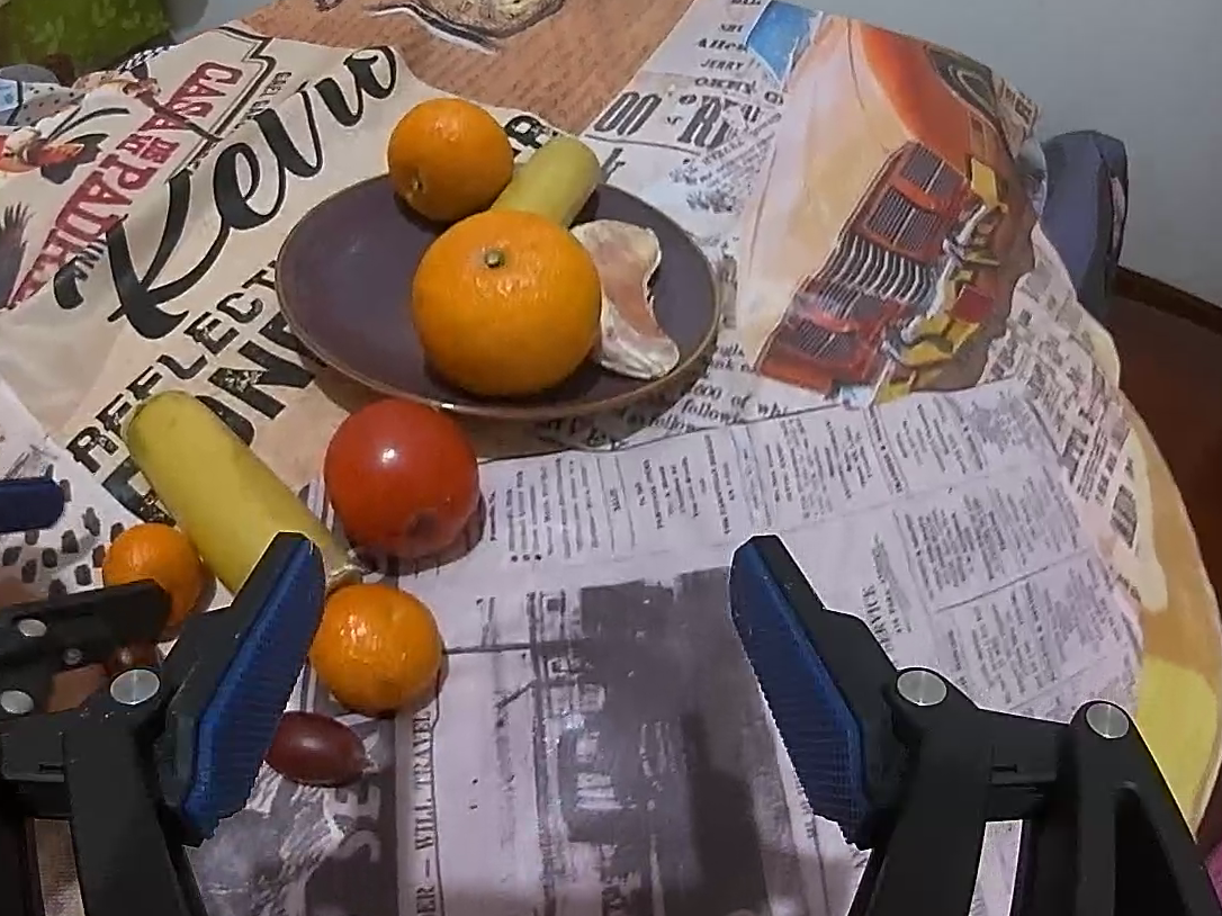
If the red tomato @ (403, 481) were pushed sideways until it fit snugly against the pale peeled fruit @ (628, 251), which way would it travel in the photo, right or left?

Right.

Suppose the image is rotated 180 degrees. Which of the orange @ (446, 150) or the red tomato @ (403, 481) would end up nearer the bottom edge?

The orange.

Is the dark purple plate @ (347, 261) farther from the left or right edge of the photo?

Right.

Would it be correct to say the pale peeled fruit @ (628, 251) sits farther from the lens than the red tomato @ (403, 481)?

Yes.

Sweeping a ruler's edge bottom-to-top across the picture, which object does it meet first, the red tomato @ (403, 481) or the orange @ (446, 150)?

The red tomato.

Where should a highlight box go to cover the dark purple plate @ (347, 261), left or right?

Left.

